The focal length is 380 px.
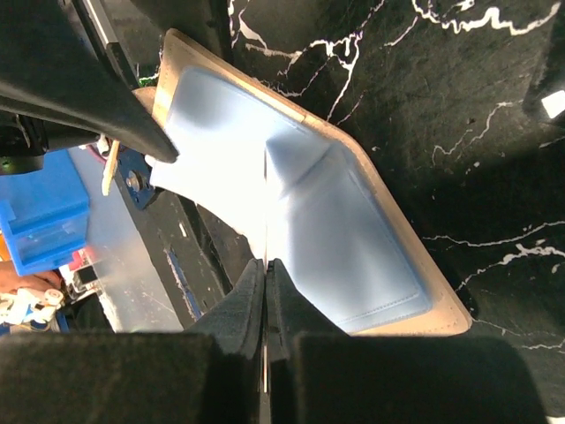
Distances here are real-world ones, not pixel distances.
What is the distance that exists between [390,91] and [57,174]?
1.708 feet

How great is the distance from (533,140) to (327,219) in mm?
82

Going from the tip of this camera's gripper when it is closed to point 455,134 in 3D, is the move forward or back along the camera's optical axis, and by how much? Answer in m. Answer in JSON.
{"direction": "back", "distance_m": 0.027}

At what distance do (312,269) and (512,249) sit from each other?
0.285 feet

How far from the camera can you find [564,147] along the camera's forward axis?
0.102 meters

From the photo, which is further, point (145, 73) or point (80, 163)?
point (80, 163)

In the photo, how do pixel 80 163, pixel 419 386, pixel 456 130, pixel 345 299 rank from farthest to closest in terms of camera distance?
pixel 80 163, pixel 345 299, pixel 456 130, pixel 419 386

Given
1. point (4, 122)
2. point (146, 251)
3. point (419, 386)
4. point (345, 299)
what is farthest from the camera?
point (146, 251)

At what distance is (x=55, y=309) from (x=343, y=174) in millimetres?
972

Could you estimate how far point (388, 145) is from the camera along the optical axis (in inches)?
5.55

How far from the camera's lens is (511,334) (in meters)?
0.130

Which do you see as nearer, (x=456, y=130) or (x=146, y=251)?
(x=456, y=130)

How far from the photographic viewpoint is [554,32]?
91 mm

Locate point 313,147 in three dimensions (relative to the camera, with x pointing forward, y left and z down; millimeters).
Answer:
(156, -13, -26)

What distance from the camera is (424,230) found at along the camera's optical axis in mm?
142

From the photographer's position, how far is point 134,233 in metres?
0.421

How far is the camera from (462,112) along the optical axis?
0.118 meters

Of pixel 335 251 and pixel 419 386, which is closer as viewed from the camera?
pixel 419 386

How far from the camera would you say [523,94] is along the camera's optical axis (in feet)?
0.342

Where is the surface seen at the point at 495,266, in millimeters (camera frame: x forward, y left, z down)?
(126, -69, 18)

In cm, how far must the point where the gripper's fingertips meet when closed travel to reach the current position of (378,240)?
4.5

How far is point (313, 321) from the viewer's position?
0.084 m

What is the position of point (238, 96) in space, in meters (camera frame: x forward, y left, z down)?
(0.144, 0.017, -0.043)

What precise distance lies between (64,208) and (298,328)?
1.727 feet

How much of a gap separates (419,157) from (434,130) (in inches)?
0.43

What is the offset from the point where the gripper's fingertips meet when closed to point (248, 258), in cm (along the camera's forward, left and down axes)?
(9.5, 1.5, 0.9)

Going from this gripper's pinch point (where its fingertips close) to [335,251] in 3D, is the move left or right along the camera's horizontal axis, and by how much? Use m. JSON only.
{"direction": "right", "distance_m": 0.030}
